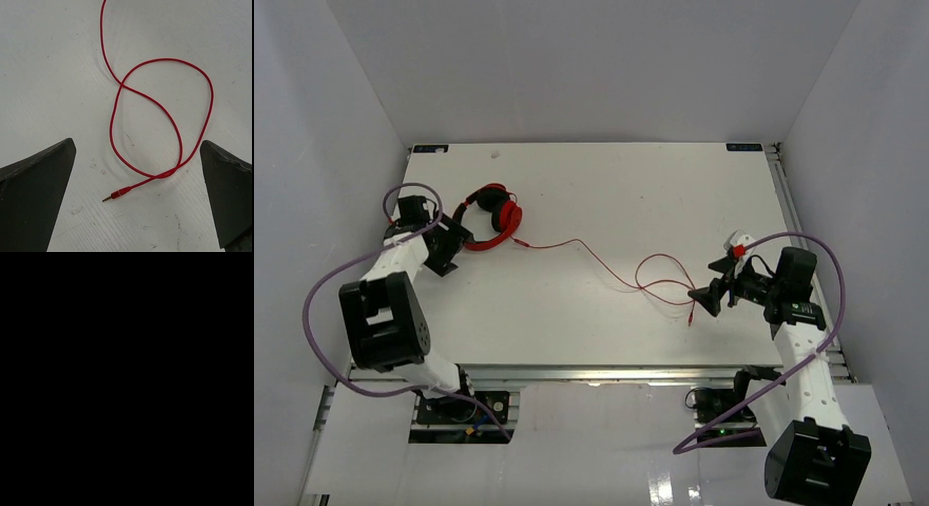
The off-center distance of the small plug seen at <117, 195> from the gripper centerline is 3 cm to the left.
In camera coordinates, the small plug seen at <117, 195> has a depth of 26 cm.
